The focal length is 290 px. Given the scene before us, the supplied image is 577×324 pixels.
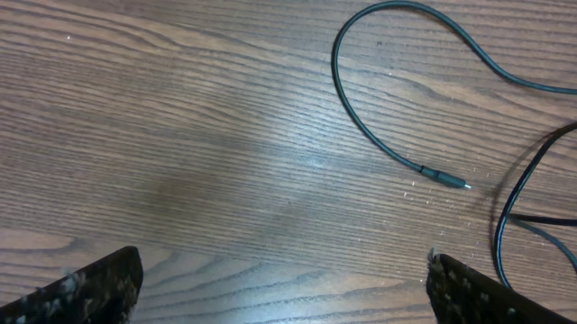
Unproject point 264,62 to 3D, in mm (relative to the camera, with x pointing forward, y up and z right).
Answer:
(216, 74, -19)

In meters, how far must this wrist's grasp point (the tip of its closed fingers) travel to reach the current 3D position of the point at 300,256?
0.136

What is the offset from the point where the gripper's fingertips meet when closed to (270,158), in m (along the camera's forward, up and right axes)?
(0.124, 0.037, -0.013)

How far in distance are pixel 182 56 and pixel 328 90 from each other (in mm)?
109

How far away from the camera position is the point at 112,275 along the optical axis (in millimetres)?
79

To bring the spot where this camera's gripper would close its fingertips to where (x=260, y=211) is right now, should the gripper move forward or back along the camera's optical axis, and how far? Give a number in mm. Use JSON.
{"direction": "forward", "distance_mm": 126}

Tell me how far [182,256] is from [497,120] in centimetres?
27.0

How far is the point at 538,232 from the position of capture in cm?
24.5

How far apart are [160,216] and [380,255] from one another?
0.170m

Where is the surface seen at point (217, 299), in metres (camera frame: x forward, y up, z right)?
(0.221, -0.104, -0.055)

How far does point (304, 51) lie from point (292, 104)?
0.041 m

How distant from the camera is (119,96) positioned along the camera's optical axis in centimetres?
20.7

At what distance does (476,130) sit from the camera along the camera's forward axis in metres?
0.235

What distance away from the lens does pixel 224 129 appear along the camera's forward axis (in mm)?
215

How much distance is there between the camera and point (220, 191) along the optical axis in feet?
0.713

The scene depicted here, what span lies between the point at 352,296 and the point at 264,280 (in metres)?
0.071

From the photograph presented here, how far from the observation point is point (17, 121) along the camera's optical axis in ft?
0.660

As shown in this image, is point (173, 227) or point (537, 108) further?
point (537, 108)

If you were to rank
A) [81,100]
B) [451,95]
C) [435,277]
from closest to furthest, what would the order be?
[435,277] < [81,100] < [451,95]

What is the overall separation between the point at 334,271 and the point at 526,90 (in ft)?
0.706

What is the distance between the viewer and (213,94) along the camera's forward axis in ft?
0.700

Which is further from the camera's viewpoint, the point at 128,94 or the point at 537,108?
the point at 537,108

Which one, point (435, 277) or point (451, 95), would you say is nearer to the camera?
point (435, 277)

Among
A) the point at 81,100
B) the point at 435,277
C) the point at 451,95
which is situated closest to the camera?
the point at 435,277

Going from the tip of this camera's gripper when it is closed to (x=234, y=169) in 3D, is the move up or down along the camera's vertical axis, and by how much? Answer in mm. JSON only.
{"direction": "up", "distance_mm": 29}

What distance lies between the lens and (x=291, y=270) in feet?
0.740

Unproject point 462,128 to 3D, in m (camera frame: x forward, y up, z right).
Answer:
(0.234, 0.028, 0.138)
